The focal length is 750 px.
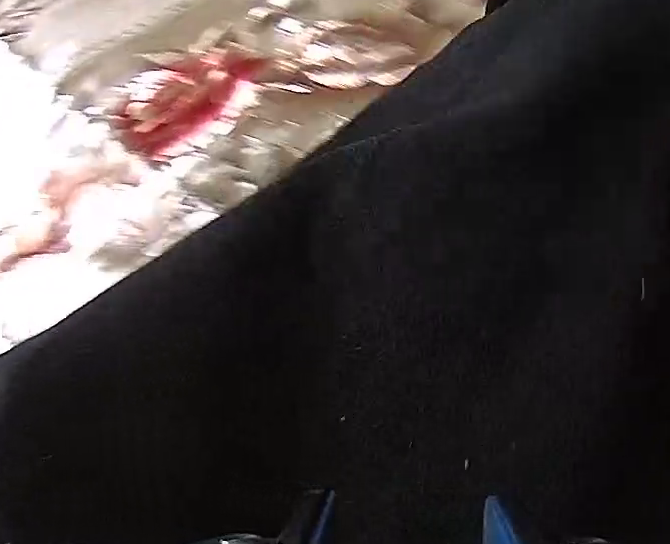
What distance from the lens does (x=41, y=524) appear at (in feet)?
0.566

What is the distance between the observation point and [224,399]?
0.600 feet

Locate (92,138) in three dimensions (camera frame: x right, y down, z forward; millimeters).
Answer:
(-129, -72, 377)

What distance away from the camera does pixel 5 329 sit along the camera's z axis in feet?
0.992

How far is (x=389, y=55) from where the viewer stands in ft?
1.128

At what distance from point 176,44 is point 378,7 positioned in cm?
12.4

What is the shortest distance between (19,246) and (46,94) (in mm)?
133

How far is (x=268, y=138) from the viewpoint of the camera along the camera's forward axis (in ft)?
1.080

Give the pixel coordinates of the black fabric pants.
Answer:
(502,260)

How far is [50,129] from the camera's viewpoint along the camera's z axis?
0.398 meters

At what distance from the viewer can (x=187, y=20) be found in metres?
0.437

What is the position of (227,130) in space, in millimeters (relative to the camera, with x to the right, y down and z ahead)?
(-51, -67, 344)

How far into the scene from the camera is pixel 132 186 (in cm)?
33.7
